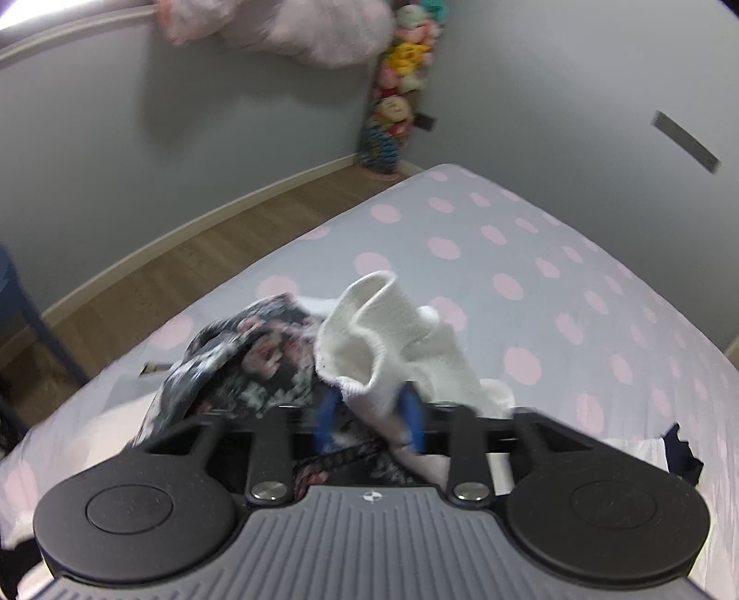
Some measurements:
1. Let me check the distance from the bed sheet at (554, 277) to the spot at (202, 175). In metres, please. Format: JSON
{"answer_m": 1.191}
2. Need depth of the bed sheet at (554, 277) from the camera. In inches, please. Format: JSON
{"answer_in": 28.7}
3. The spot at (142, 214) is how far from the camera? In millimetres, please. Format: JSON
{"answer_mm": 957}
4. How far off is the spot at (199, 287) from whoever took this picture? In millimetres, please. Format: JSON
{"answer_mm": 1068}
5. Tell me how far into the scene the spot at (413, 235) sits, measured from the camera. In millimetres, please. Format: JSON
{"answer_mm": 705}
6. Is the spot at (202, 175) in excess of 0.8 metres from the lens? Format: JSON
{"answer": true}
